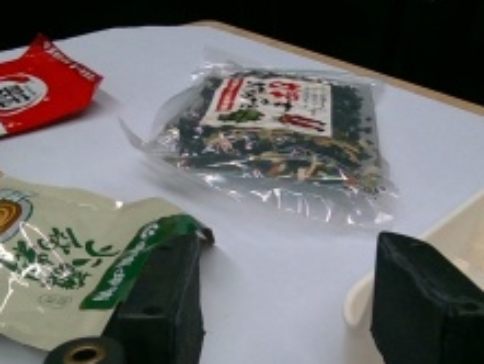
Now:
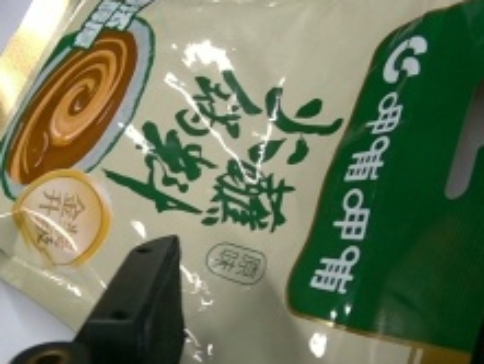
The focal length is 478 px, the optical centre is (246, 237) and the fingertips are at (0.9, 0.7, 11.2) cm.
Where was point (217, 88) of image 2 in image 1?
[62, 234]
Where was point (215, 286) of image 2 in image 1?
[43, 308]
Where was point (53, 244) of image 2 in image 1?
out of view
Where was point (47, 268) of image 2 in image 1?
out of view
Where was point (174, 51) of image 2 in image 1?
[42, 215]
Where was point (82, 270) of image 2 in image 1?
out of view
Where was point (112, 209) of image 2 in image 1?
out of view
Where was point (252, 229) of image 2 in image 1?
[67, 289]
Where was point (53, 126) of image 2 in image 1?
out of view
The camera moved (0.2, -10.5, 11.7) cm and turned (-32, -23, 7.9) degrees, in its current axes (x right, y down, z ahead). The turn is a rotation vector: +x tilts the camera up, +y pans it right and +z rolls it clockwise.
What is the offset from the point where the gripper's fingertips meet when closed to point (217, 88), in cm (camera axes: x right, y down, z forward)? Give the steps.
Match in image 1: (62, 234)
Lens distortion: small
With the camera's turn undone = (62, 234) rotated by (32, 23, -7.9) degrees = (235, -41)
Shift in y = -41 - 88 = -129 px
Pixels from centre = -41 - 237 = -278 px
Depth = (focal length * move down - pixels from centre * move ahead) / shift = (478 * (-10.5) - (-278) * 11.7) / (-129) = (-5019 - (-3252.6)) / (-129) = -1766.4 / (-129) = 13.7 cm
Right of the camera = (x - centre x) * depth / focal length = (217 - 246) * 13.7 / 478 = -0.8 cm
Down from the camera = (y - centre y) * depth / focal length = (88 - 237) * 13.7 / 478 = -4.3 cm
From the fingertips = (right, down, depth) - fingertips = (-0.8, -4.3, 13.7) - (0.9, 0.7, 11.2) = (-1.7, -5.0, 2.5) cm
Would the fingertips close on that exact spot? no
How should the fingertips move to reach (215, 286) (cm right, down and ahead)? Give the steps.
Match in image 1: (43, 308)
Lens distortion: small
With the camera's turn undone = (43, 308) rotated by (32, 23, -7.9) degrees = (236, 46)
Shift in y = 46 - 286 = -240 px
Pixels from centre = 46 - 237 = -191 px
Depth = (focal length * move down - pixels from centre * move ahead) / shift = (478 * (-10.5) - (-191) * 11.7) / (-240) = (-5019 - (-2234.7)) / (-240) = -2784.3 / (-240) = 11.6 cm
Right of the camera = (x - centre x) * depth / focal length = (215 - 246) * 11.6 / 478 = -0.8 cm
Down from the camera = (y - centre y) * depth / focal length = (286 - 237) * 11.6 / 478 = 1.2 cm
From the fingertips = (right, down, depth) - fingertips = (-0.8, 1.2, 11.6) - (0.9, 0.7, 11.2) = (-1.7, 0.5, 0.4) cm
Would the fingertips close on that exact spot? yes
